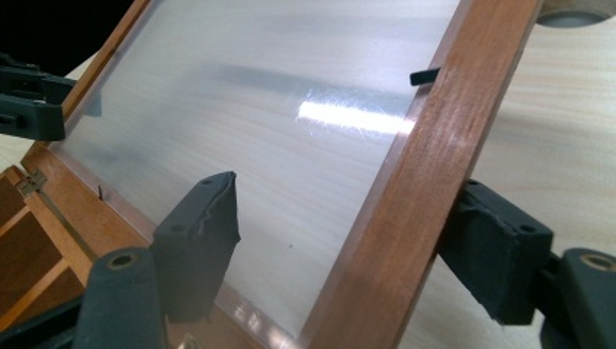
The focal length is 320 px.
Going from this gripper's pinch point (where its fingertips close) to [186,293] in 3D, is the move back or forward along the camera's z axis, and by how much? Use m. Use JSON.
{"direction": "back", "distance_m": 0.042}

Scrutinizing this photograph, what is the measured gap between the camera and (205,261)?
75 millimetres

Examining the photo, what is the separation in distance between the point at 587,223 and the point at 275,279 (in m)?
0.135

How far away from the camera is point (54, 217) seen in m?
0.158

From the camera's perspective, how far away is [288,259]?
0.159 meters

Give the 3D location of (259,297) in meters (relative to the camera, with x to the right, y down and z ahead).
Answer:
(-0.022, 0.057, 0.147)

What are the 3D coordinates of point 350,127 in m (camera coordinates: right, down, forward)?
(0.028, -0.031, 0.202)

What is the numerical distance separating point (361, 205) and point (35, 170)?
0.207 metres

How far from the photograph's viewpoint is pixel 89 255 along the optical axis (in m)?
0.120

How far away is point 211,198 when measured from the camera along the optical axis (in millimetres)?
82

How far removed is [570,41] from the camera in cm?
18.7

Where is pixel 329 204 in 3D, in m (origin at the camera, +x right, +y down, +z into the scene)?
(0.012, 0.016, 0.171)

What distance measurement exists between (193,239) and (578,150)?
171mm

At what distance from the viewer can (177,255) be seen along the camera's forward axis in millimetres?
68

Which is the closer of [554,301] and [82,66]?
[554,301]

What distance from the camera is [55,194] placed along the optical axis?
176 mm

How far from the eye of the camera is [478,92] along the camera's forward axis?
8.0 cm

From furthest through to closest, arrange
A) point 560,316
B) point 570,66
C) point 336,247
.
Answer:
point 570,66, point 336,247, point 560,316

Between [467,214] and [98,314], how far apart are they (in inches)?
3.08

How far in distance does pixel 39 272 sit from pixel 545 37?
336mm

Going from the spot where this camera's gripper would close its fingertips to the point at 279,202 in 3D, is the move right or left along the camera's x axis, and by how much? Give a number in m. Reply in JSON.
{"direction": "left", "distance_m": 0.025}

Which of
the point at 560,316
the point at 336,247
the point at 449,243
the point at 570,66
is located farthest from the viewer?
the point at 570,66

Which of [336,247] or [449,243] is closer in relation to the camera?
[449,243]

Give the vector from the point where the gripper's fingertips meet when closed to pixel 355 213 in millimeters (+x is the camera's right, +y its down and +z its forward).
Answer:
(16, 11, 51)

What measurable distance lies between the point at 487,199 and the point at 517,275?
0.018 m

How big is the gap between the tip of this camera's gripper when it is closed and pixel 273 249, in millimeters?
66
